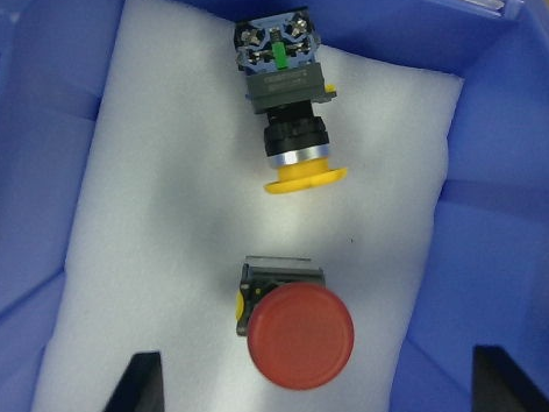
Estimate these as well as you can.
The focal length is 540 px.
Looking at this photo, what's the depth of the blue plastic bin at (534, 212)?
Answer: 202 millimetres
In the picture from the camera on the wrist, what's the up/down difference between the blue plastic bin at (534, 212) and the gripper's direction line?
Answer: 37 millimetres up
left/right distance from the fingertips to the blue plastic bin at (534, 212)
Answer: 85 millimetres right
